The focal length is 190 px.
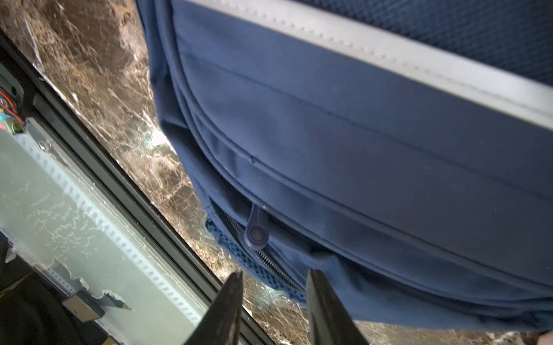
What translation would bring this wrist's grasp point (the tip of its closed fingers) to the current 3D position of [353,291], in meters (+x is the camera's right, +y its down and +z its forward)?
(0.047, 0.017, 0.022)

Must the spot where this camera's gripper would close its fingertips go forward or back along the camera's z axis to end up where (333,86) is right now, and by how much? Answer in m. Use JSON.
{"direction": "back", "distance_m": 0.025}

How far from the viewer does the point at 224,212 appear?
0.132 m

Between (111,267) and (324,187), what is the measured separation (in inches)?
16.36

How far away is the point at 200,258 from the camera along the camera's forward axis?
24.6cm

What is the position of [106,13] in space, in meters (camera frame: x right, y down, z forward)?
(-0.129, -0.114, 0.148)

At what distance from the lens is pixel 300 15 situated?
2.50 inches

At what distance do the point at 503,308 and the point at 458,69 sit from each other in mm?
120

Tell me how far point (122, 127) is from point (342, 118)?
0.704 feet

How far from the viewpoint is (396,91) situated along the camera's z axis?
0.066 m

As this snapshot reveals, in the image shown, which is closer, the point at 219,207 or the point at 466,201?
the point at 466,201

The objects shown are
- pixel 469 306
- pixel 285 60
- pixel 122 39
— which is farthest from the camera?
pixel 122 39

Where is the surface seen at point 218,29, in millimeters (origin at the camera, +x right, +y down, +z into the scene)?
(-21, -49, 71)

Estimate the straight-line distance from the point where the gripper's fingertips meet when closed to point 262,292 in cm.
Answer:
16.4

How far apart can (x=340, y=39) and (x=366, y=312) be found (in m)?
0.144

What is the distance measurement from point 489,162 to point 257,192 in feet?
0.321

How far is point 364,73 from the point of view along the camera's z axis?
6.6cm

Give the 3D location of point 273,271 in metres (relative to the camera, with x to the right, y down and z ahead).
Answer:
(-0.001, 0.066, 0.137)

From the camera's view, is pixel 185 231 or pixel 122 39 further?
pixel 185 231

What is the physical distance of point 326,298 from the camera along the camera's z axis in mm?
73

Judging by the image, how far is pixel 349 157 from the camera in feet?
0.277

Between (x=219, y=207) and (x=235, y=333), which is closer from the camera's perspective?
(x=235, y=333)

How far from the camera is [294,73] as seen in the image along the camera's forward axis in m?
0.071

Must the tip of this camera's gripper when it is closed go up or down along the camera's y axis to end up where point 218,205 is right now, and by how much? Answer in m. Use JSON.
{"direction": "up", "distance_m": 0.030}

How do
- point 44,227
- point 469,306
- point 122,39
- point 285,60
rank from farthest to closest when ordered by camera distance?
point 44,227 > point 122,39 > point 469,306 > point 285,60

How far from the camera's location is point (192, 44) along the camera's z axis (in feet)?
0.252
